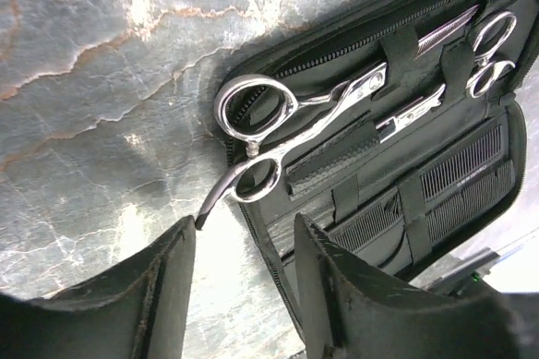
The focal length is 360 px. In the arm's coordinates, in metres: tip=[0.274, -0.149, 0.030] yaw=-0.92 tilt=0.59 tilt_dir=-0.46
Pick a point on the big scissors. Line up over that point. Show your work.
Big scissors: at (497, 27)
Where the gripper would land: (225, 201)
Error right in the picture ≈ 0.159 m
Error up in the picture ≈ 0.056 m
Picture right, in the arm's axes = (cos(yaw), sin(yaw)) = (cos(-0.92), sin(-0.92)) = (0.606, -0.796)
Picture up, in the arm's axes = (-sin(yaw), cos(yaw)) = (0.796, 0.606)
Move = error right × picture right + error up × picture up = 0.159 × (0.606, -0.796) + 0.056 × (0.796, 0.606) = (0.141, -0.093) m
Target = tip + move = (0.274, -0.149) + (0.141, -0.093) = (0.415, -0.242) m
Distance to move = √(0.141² + (-0.093)²) = 0.169 m
Lined up before moving (within 0.02 m)? 0.169 ≥ 0.02, so no
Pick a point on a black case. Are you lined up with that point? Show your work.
Black case: at (401, 200)
Where the gripper would land: (225, 201)
Error right in the picture ≈ 0.123 m
Error up in the picture ≈ -0.048 m
Picture right, in the arm's axes = (cos(yaw), sin(yaw)) = (cos(-0.92), sin(-0.92)) = (0.606, -0.796)
Picture up, in the arm's axes = (-sin(yaw), cos(yaw)) = (0.796, 0.606)
Move = error right × picture right + error up × picture up = 0.123 × (0.606, -0.796) + (-0.048) × (0.796, 0.606) = (0.036, -0.127) m
Target = tip + move = (0.274, -0.149) + (0.036, -0.127) = (0.310, -0.276) m
Distance to move = √(0.036² + (-0.127)²) = 0.132 m
Lined up (within 0.02 m)? 0.132 ≥ 0.02, so no
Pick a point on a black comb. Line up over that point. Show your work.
Black comb: at (480, 195)
Where the gripper would land: (225, 201)
Error right in the picture ≈ 0.206 m
Error up in the picture ≈ -0.069 m
Picture right, in the arm's axes = (cos(yaw), sin(yaw)) = (cos(-0.92), sin(-0.92)) = (0.606, -0.796)
Picture up, in the arm's axes = (-sin(yaw), cos(yaw)) = (0.796, 0.606)
Move = error right × picture right + error up × picture up = 0.206 × (0.606, -0.796) + (-0.069) × (0.796, 0.606) = (0.070, -0.206) m
Target = tip + move = (0.274, -0.149) + (0.070, -0.206) = (0.344, -0.355) m
Distance to move = √(0.070² + (-0.206)²) = 0.218 m
Lined up before moving (within 0.02 m)? 0.218 ≥ 0.02, so no
